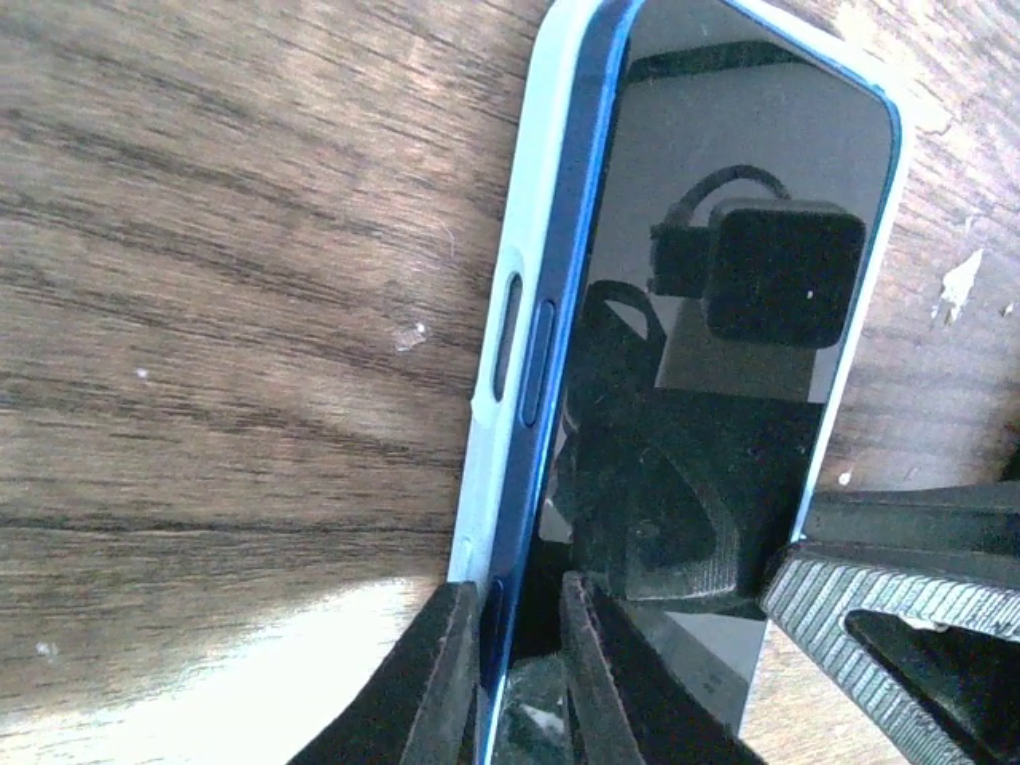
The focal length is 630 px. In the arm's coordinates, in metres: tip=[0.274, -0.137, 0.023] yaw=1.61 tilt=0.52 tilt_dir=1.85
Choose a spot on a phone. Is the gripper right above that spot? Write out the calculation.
Phone: at (710, 160)
Where the gripper would land: (517, 611)
Gap right in the picture ≈ 0.036 m
Gap up in the picture ≈ 0.066 m
Picture right, in the arm's axes = (cos(yaw), sin(yaw)) = (cos(1.61), sin(1.61)) = (-0.039, 0.999)
Picture up, in the arm's axes = (-sin(yaw), cos(yaw)) = (-0.999, -0.039)
Move = gap right × picture right + gap up × picture up = 0.036 × (-0.039, 0.999) + 0.066 × (-0.999, -0.039) = (-0.067, 0.033) m
New position = tip + move = (0.274, -0.137) + (-0.067, 0.033) = (0.207, -0.104) m
Length of the move = √((-0.067)² + 0.033²) = 0.075 m
Lined up (within 0.02 m)? 0.075 ≥ 0.02, so no
